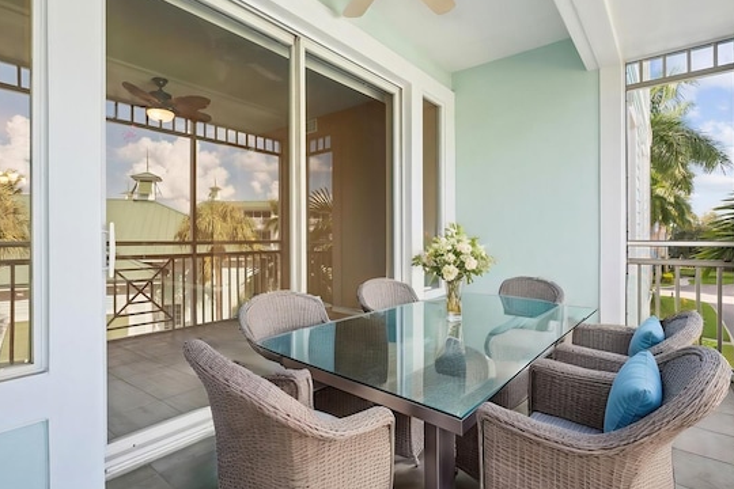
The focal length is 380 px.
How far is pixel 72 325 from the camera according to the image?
1.62 meters

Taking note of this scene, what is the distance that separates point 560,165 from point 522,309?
1902mm

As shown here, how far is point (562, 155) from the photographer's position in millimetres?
3694

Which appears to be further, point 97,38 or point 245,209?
point 245,209

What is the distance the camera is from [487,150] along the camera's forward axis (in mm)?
4152

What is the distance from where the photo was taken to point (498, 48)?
380cm

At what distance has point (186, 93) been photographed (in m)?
3.21

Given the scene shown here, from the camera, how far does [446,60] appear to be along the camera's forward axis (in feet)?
13.4

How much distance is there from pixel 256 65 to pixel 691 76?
3.62 metres

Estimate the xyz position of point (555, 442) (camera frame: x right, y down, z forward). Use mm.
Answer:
(510, 536, 1039)

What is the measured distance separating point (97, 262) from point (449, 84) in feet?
12.9

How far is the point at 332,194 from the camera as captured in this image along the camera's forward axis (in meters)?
3.56

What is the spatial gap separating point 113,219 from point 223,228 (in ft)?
4.14

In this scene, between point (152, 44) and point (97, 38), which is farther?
point (152, 44)

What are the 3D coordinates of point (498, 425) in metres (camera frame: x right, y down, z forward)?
(0.39, 0.54, 1.14)

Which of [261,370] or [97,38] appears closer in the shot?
[97,38]

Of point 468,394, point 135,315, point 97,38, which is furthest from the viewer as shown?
point 135,315

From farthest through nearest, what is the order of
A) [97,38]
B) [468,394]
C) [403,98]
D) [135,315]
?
1. [403,98]
2. [135,315]
3. [97,38]
4. [468,394]

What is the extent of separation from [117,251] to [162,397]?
40.4 inches

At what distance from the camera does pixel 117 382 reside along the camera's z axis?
94.0 inches

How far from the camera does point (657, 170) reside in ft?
11.1

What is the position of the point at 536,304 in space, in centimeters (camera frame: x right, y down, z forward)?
(117, 41, 263)

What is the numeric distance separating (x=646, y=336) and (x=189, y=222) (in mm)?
3498
